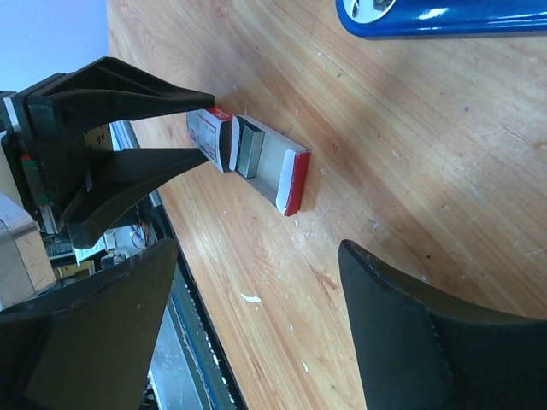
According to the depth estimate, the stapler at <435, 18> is 10.3cm from the camera.
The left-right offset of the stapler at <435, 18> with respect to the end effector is 5.8cm to the right.
